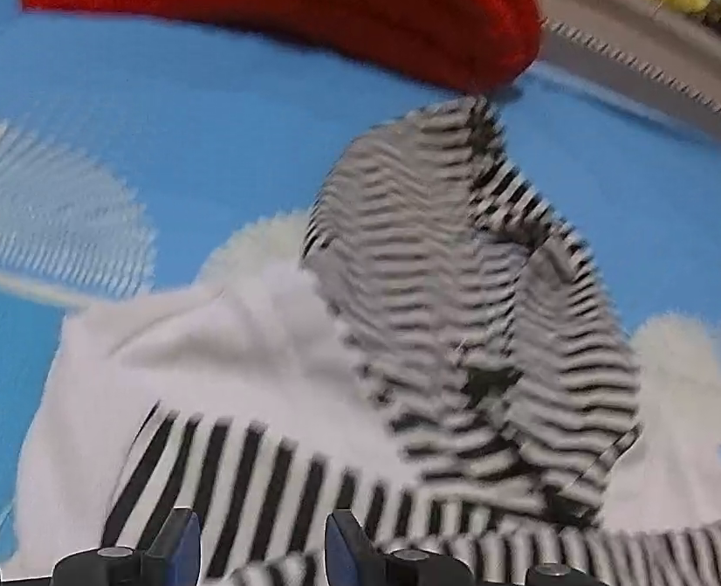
how far is point (539, 355) from point (243, 37) in real life
Give it in cm. No need to be exact.
Answer:
45 cm
I want to know how far point (59, 338) is from the camera. Give it in cm. No need to be exact.
Answer:
31 cm
Okay, point (87, 313) versus point (411, 75): which one's closer to the camera?
Answer:
point (87, 313)
